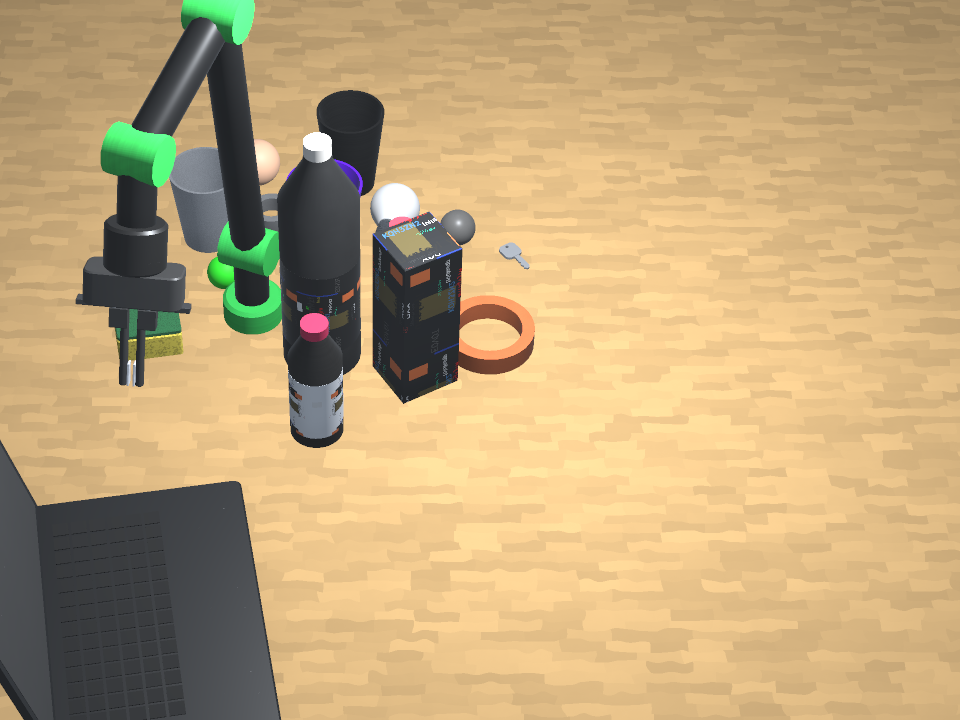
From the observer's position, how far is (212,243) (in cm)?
266.5

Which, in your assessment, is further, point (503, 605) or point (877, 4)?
point (877, 4)

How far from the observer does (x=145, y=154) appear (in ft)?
7.158

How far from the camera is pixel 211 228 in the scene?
8.674 ft

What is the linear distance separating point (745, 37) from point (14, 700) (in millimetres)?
1420

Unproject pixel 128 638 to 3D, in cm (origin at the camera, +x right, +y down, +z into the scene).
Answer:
(-35.2, 27.9, 226.1)

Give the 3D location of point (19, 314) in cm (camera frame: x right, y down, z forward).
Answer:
(-52.9, -5.2, 259.5)

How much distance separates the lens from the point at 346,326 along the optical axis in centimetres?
249.4

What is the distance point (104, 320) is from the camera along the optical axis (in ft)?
8.506

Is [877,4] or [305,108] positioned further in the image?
[877,4]

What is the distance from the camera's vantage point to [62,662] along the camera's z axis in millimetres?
2239

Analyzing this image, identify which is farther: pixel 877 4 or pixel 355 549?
pixel 877 4

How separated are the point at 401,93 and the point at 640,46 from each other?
33.2 centimetres

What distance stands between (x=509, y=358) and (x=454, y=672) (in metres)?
0.426

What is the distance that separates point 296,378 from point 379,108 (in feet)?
1.490

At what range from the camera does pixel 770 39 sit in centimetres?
300.3

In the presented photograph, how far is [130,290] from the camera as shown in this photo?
2.242m
